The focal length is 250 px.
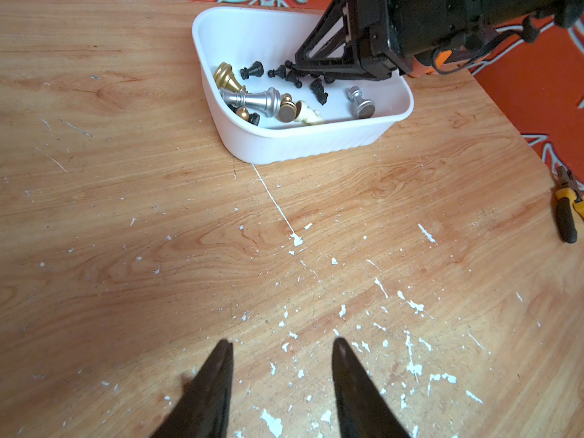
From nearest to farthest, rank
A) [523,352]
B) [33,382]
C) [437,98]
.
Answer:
[33,382] < [523,352] < [437,98]

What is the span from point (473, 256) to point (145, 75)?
44.8 cm

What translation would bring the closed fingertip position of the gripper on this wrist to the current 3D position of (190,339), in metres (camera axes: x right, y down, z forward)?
(-0.074, 0.039, 0.092)

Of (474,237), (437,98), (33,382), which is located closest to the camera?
(33,382)

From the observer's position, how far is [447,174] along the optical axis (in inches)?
14.84

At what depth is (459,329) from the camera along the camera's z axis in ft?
0.905

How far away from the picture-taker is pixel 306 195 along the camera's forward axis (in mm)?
276

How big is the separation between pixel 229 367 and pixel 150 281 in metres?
0.137

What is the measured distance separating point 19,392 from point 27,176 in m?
0.148

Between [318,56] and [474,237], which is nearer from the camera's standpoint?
[318,56]

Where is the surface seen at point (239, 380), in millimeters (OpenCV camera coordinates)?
(-40, 115, 190)

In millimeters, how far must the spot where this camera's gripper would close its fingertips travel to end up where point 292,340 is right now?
127

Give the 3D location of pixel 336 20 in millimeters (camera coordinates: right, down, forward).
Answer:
(44, -186, 243)

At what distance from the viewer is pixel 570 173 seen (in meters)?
0.466

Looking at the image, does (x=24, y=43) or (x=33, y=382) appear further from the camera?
(x=24, y=43)

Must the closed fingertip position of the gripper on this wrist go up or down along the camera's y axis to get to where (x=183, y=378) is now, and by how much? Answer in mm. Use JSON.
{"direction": "down", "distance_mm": 61}

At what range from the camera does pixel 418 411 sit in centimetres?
22.7

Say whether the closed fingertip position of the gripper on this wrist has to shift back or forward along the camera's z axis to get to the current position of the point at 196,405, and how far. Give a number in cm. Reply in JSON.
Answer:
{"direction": "back", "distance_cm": 3.3}

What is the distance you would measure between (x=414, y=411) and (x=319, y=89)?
1.146 ft

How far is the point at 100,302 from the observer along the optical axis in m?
0.177

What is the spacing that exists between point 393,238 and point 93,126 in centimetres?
33.4

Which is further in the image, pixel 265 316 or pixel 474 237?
pixel 474 237

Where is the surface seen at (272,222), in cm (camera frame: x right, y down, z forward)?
(-2.0, 0.3, 25.0)

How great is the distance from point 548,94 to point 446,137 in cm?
30.6

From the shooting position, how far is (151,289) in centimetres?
19.2

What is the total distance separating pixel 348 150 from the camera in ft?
1.074

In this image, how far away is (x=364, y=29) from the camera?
8.50 inches
